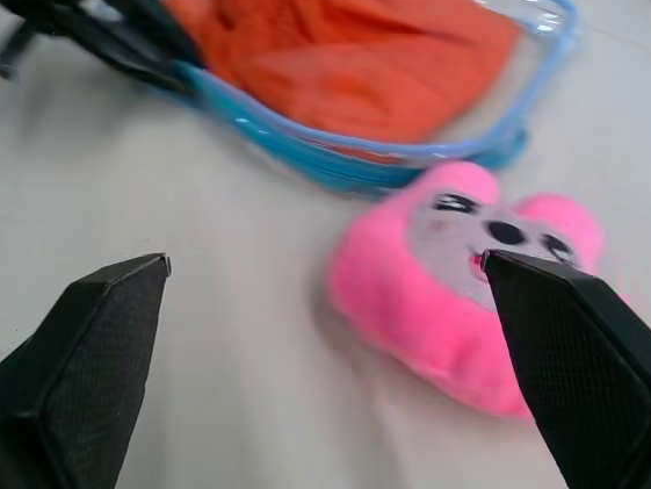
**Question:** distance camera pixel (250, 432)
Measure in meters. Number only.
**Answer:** 0.169

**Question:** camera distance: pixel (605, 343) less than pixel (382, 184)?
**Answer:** yes

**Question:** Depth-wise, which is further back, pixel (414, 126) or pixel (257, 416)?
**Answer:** pixel (414, 126)

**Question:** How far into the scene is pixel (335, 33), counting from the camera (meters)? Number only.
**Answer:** 0.260

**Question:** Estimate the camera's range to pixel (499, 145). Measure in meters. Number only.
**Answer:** 0.225

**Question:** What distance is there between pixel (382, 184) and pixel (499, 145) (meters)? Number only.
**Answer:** 0.063

